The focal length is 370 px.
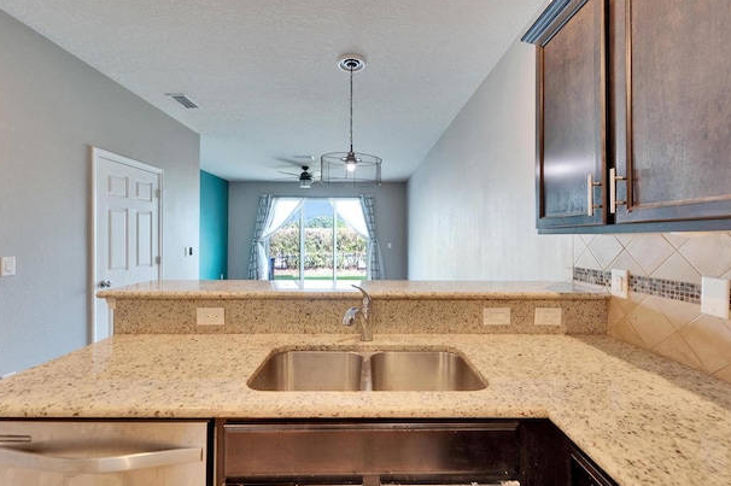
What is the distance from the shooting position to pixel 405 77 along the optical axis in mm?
2696

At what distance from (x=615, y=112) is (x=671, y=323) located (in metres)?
0.69

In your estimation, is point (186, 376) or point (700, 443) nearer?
point (700, 443)

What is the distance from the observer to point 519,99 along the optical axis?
2076 millimetres

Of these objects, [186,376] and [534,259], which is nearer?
[186,376]

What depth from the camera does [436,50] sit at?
7.56 feet

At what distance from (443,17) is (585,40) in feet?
3.77

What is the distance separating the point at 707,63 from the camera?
698 mm

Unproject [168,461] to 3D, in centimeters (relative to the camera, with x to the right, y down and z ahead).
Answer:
(-45, 50, 85)

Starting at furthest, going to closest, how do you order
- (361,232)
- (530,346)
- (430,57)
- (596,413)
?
(361,232), (430,57), (530,346), (596,413)

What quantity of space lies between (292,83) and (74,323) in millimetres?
2323

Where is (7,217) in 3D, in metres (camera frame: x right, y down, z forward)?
(-2.01, -0.14, 2.09)

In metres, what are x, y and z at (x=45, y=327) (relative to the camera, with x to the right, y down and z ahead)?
(-2.00, 0.53, 2.33)

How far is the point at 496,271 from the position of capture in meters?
2.47

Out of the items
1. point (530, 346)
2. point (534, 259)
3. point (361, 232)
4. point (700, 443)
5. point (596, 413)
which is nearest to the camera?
point (700, 443)

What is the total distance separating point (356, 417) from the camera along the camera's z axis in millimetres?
868

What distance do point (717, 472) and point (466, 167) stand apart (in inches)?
110

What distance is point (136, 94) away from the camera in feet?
10.4

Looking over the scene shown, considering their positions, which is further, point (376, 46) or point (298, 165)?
point (298, 165)

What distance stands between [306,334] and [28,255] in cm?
195

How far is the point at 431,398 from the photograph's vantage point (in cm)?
90

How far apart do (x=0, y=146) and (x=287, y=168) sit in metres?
4.21

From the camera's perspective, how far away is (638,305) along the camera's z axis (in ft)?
4.11
